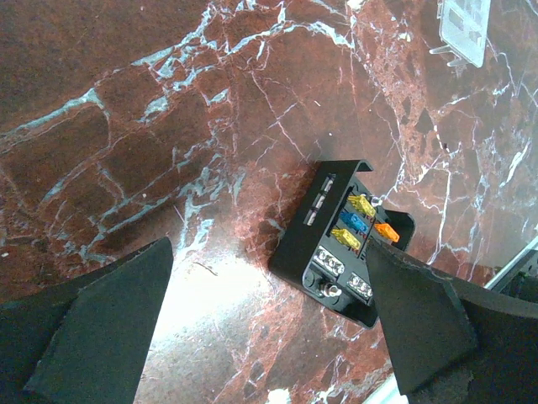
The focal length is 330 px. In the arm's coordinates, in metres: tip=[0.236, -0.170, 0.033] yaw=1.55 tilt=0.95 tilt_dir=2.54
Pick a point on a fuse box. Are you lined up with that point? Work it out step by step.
Fuse box: pixel (320, 254)
Going straight down, the gripper lands at: (213, 228)
Gap right in the picture ≈ 0.056 m
Gap up in the picture ≈ -0.019 m
Picture right, in the arm's axes = (cos(yaw), sin(yaw)) = (cos(1.55), sin(1.55)) = (0.021, 1.000)
Picture up, in the arm's axes = (-sin(yaw), cos(yaw)) = (-1.000, 0.021)
Move = gap right × picture right + gap up × picture up = 0.056 × (0.021, 1.000) + (-0.019) × (-1.000, 0.021) = (0.020, 0.056) m
New position = tip + move = (0.236, -0.170) + (0.020, 0.056) = (0.256, -0.114) m
Distance to move = √(0.020² + 0.056²) = 0.059 m
Lined up (within 0.02 m)? 0.059 ≥ 0.02, so no
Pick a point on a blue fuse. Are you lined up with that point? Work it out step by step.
Blue fuse: pixel (348, 218)
Going straight down, the gripper lands at: (213, 228)
Gap right in the picture ≈ 0.077 m
Gap up in the picture ≈ 0.002 m
Picture right, in the arm's axes = (cos(yaw), sin(yaw)) = (cos(1.55), sin(1.55)) = (0.021, 1.000)
Picture up, in the arm's axes = (-sin(yaw), cos(yaw)) = (-1.000, 0.021)
Move = gap right × picture right + gap up × picture up = 0.077 × (0.021, 1.000) + 0.002 × (-1.000, 0.021) = (0.000, 0.077) m
New position = tip + move = (0.236, -0.170) + (0.000, 0.077) = (0.236, -0.093) m
Distance to move = √(0.000² + 0.077²) = 0.077 m
Lined up (within 0.02 m)? 0.077 ≥ 0.02, so no
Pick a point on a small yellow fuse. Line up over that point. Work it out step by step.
Small yellow fuse: pixel (359, 202)
Going straight down, the gripper lands at: (213, 228)
Gap right in the picture ≈ 0.086 m
Gap up in the picture ≈ 0.011 m
Picture right, in the arm's axes = (cos(yaw), sin(yaw)) = (cos(1.55), sin(1.55)) = (0.021, 1.000)
Picture up, in the arm's axes = (-sin(yaw), cos(yaw)) = (-1.000, 0.021)
Move = gap right × picture right + gap up × picture up = 0.086 × (0.021, 1.000) + 0.011 × (-1.000, 0.021) = (-0.009, 0.086) m
New position = tip + move = (0.236, -0.170) + (-0.009, 0.086) = (0.227, -0.084) m
Distance to move = √((-0.009)² + 0.086²) = 0.086 m
Already lined up (within 0.02 m)? 0.086 ≥ 0.02, so no
